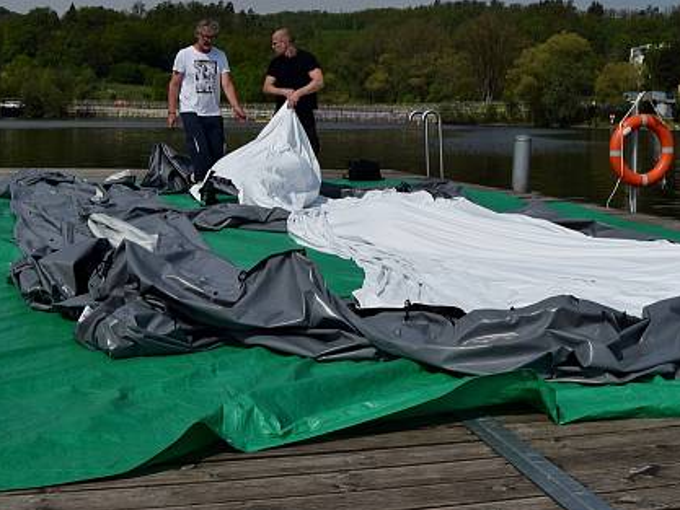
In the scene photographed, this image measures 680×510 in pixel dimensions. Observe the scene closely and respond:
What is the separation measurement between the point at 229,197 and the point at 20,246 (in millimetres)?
2783

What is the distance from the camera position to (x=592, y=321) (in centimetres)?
333

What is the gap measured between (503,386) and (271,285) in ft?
3.64

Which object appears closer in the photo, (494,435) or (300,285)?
(494,435)

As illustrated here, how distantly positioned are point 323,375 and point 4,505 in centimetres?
109

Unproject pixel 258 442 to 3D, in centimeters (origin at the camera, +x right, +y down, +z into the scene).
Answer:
(-24, 55, 272)

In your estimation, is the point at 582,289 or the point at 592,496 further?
the point at 582,289

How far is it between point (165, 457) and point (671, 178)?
88.8 ft

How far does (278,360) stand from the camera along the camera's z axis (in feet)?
11.0

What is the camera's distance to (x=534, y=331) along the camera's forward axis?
3189 millimetres

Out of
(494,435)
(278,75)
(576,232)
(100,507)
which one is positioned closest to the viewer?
(100,507)

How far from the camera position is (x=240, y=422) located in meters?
2.74

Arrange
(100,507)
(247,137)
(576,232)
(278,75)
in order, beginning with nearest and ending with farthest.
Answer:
(100,507), (576,232), (278,75), (247,137)

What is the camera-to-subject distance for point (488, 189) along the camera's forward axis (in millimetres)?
9985

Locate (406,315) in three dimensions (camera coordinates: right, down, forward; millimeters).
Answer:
(263, 233, 3543)

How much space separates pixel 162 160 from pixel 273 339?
6411 millimetres

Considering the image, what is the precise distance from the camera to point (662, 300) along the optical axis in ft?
12.5

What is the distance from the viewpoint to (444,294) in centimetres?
412

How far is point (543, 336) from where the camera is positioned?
3.17m

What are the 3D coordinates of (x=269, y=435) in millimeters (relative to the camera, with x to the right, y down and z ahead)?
(-204, 532, 2740)

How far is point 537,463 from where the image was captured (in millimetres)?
2568

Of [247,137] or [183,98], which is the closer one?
[183,98]

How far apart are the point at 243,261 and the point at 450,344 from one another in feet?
7.72
